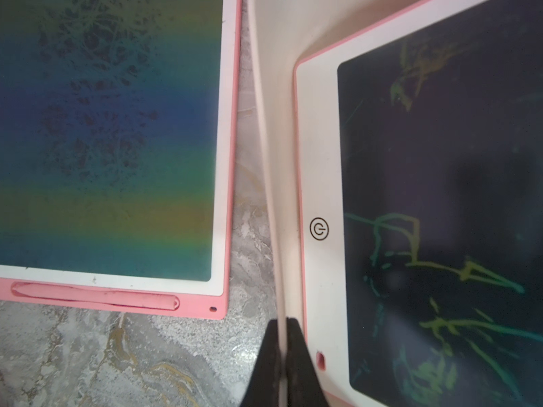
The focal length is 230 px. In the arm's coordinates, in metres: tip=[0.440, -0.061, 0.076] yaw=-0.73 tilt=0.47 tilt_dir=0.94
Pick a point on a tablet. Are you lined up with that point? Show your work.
Tablet: pixel (454, 119)
Going straight down, the gripper lands at: (288, 281)
Error right in the image ≈ 0.071 m
Error up in the image ≈ 0.082 m
Image right, in the arm's axes = (cos(yaw), sin(yaw)) = (cos(-0.73), sin(-0.73)) = (0.745, -0.667)
Image up, in the arm's axes = (-sin(yaw), cos(yaw)) = (0.667, 0.745)
Move = error right × image right + error up × image up = 0.071 × (0.745, -0.667) + 0.082 × (0.667, 0.745) = (0.108, 0.014) m
Goal = tip + move = (0.440, -0.061) + (0.108, 0.014) = (0.548, -0.047) m
Distance to move = √(0.108² + 0.014²) = 0.109 m
Lined up (within 0.02 m)? 0.109 ≥ 0.02, so no
